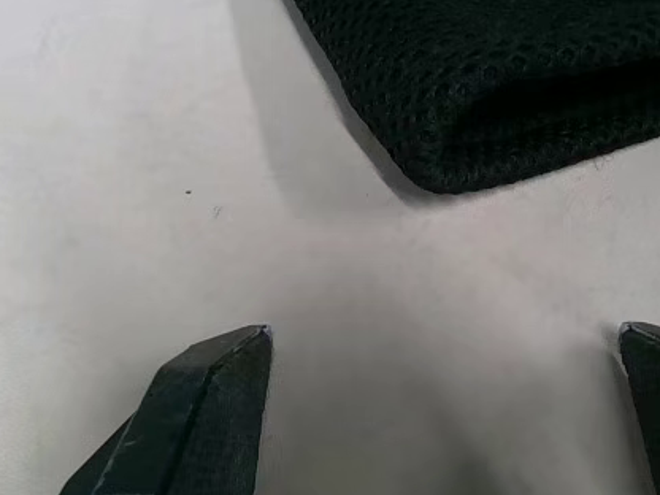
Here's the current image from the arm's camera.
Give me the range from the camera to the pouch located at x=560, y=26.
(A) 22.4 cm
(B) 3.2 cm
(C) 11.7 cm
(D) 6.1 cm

(C) 11.7 cm

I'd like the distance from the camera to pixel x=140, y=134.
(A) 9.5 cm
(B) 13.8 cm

(B) 13.8 cm

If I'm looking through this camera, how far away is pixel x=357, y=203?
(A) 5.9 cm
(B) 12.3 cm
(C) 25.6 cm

(B) 12.3 cm

